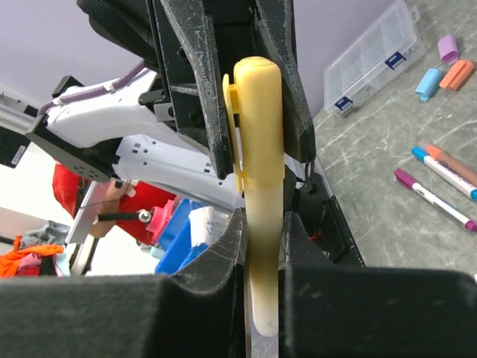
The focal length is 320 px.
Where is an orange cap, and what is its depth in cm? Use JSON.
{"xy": [463, 67], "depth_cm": 42.2}
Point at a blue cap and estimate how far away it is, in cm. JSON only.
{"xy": [428, 86], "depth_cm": 46.0}
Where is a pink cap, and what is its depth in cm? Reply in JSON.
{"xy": [448, 48], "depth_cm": 45.6}
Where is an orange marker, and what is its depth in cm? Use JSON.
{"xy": [437, 153], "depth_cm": 40.7}
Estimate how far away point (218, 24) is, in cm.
15.7
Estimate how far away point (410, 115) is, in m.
0.488
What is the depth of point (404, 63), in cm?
53.0
